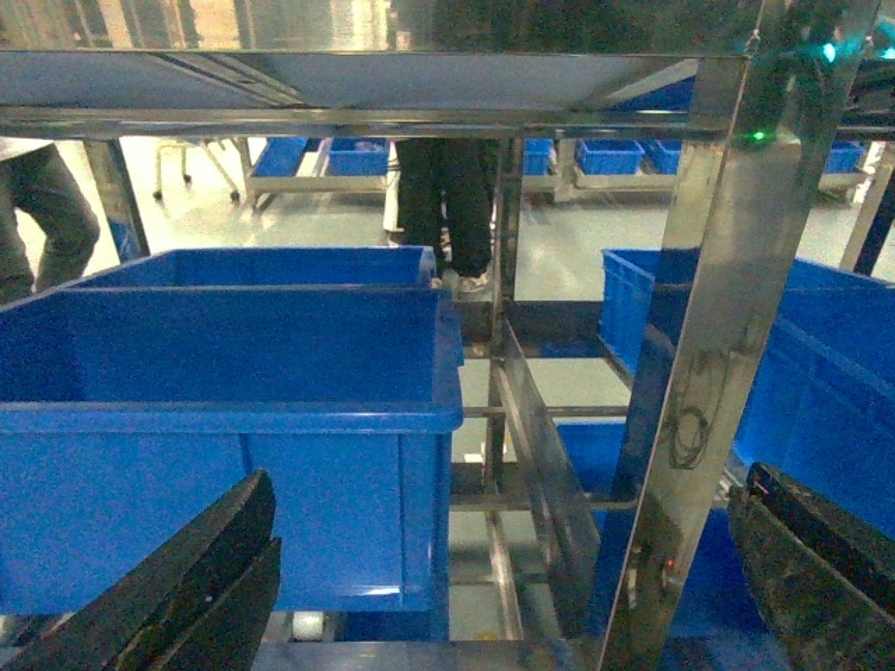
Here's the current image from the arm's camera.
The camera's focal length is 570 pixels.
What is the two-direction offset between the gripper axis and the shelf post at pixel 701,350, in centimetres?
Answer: right: 9 cm; down: 5 cm
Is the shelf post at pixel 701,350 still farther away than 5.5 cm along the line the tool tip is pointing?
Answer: yes
